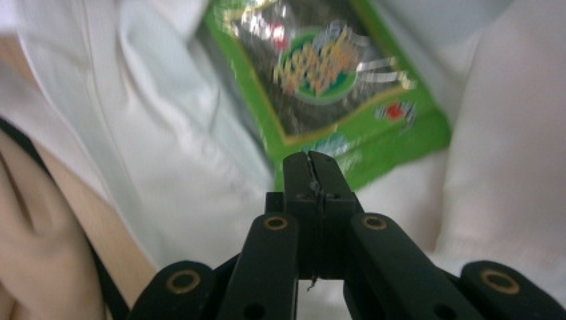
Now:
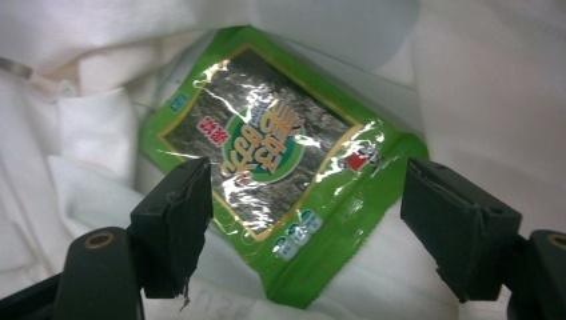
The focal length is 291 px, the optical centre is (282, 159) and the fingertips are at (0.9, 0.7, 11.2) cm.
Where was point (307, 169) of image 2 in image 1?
[348, 105]
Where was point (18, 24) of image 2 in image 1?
out of view
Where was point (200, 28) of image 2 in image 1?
out of view
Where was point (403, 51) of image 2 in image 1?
[472, 40]
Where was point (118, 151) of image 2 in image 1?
[186, 12]
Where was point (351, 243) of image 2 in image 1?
[359, 179]
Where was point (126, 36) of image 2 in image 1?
out of view
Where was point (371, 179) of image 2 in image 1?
[398, 134]
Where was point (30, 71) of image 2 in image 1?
out of view
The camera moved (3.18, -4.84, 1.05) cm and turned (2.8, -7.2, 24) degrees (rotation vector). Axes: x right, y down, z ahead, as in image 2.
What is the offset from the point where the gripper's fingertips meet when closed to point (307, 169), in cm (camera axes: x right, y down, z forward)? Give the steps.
Match in image 1: (348, 105)
Lens distortion: small
Without the rotation = (348, 105) rotated by (-2.8, 7.2, -24) degrees = (360, 88)
Disparity in y = 88 - 169 = -81 px
Pixels from centre = 88 - 159 = -71 px
Depth = (focal length × move down - pixels from centre × move ahead) / disparity = (291 × (-4.84) - (-71) × 1.05) / (-81) = (-1408.44 - (-74.55)) / (-81) = -1333.89 / (-81) = 16.5 cm
Right of the camera = (x - centre x) × depth / focal length = (307 - 282) × 16.5 / 291 = 1.4 cm
Down from the camera = (y - centre y) × depth / focal length = (169 - 159) × 16.5 / 291 = 0.6 cm
Offset = (right, down, depth) - fingertips = (1.4, 0.6, 16.5) - (0.9, 0.7, 11.2) = (0.5, -0.1, 5.3) cm
Would the fingertips close on that exact spot? no
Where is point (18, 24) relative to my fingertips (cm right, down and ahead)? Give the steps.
Match in image 1: out of view, so can't triangulate
Depth ≈ 16.1 cm
Right of the camera = (x - centre x) × depth / focal length = (18 - 282) × 16.1 / 291 = -14.6 cm
Down from the camera = (y - centre y) × depth / focal length = (24 - 159) × 16.1 / 291 = -7.5 cm
Offset = (right, down, depth) - fingertips = (-14.6, -7.5, 16.1) - (0.9, 0.7, 11.2) = (-15.5, -8.2, 4.9) cm
Would the fingertips close on that exact spot? no
